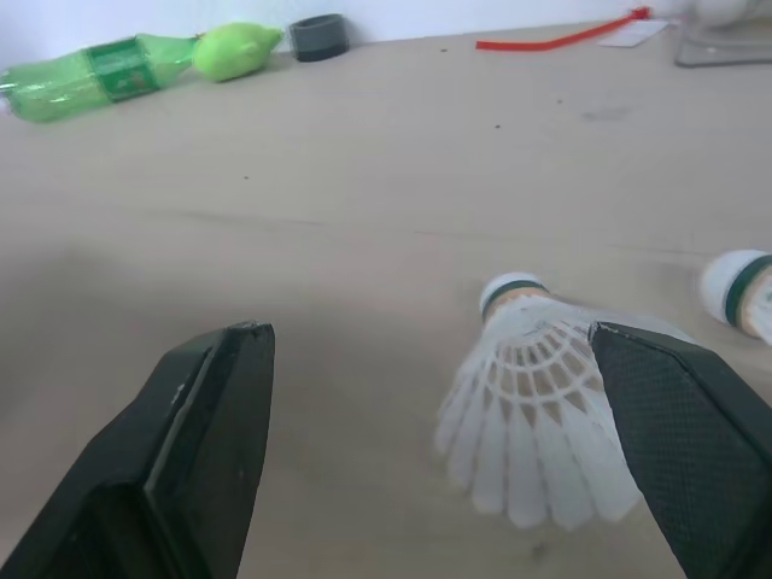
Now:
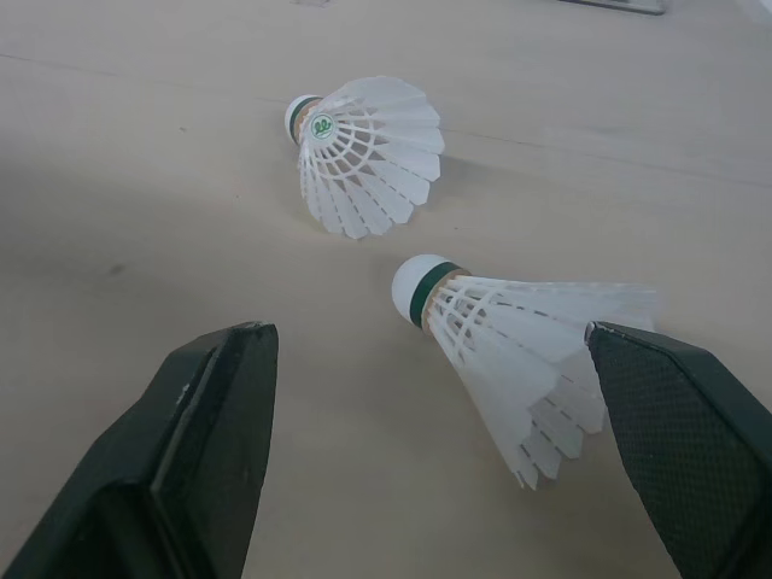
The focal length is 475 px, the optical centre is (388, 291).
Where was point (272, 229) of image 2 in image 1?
hidden
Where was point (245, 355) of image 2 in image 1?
on the gripper
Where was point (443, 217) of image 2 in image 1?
out of view
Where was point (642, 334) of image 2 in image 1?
on the gripper
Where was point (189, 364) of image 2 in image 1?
on the gripper
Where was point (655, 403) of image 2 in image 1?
on the gripper
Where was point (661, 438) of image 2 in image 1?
on the gripper
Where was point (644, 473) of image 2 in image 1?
on the gripper
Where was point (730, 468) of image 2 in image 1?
on the gripper
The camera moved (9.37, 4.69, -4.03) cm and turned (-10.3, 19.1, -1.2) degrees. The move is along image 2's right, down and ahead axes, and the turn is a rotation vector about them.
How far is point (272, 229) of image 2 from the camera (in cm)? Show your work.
Match in image 1: hidden, so can't triangulate
Depth by eye ≈ 19.5 cm
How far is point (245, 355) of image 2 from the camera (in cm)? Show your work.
Match in image 1: it moves with the camera, so can't triangulate
Depth by eye ≈ 7.8 cm
